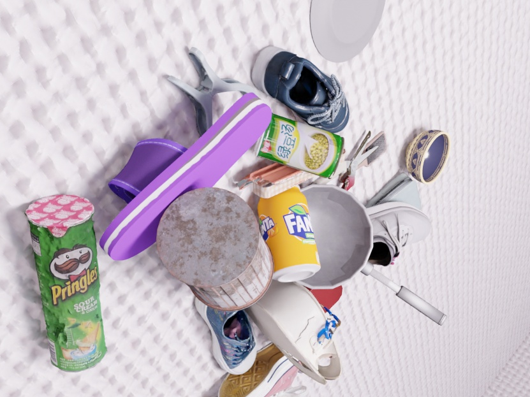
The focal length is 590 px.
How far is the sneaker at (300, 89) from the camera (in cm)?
86.7
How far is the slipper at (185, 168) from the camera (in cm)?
72.9
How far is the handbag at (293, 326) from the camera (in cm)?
98.3
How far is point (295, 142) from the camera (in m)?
0.819
